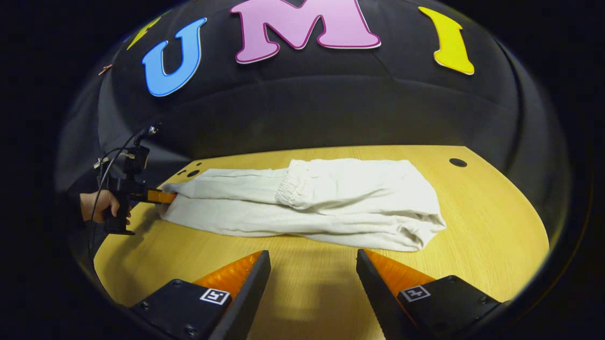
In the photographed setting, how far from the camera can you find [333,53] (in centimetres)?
32.2

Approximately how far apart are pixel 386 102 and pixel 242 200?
17.42 inches

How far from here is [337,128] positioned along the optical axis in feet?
1.553

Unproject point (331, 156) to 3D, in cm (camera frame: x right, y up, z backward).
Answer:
(7.8, 4.3, -46.9)

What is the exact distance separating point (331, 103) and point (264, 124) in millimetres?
208

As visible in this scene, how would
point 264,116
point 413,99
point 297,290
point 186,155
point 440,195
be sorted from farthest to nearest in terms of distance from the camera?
point 186,155 > point 264,116 > point 413,99 > point 440,195 > point 297,290

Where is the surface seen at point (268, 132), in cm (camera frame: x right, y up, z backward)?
(-10.7, 13.3, -51.5)

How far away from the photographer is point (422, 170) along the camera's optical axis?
1.090ft

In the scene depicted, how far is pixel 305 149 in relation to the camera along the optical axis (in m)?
0.542

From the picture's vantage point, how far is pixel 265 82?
0.397 metres

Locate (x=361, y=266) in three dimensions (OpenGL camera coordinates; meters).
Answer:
(0.049, -0.093, -0.119)

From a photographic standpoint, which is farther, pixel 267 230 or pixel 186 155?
pixel 186 155

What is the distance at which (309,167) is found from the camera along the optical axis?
34.5 centimetres

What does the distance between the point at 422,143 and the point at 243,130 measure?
1.881ft

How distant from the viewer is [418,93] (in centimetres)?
34.1

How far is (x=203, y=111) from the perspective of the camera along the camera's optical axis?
47.6 centimetres

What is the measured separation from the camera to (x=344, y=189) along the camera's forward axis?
27.6cm

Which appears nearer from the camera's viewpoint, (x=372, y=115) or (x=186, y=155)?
(x=372, y=115)

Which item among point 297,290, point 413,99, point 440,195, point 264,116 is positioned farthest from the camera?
point 264,116

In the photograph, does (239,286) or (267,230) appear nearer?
(239,286)

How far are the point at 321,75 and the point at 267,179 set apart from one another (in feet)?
1.045

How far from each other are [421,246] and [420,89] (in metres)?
0.429

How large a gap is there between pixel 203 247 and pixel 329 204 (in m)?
0.239
